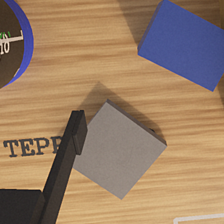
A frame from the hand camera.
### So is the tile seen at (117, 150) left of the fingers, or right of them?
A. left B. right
A

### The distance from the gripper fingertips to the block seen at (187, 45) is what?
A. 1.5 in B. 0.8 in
A

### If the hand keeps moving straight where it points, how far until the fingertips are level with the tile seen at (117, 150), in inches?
1.2 in

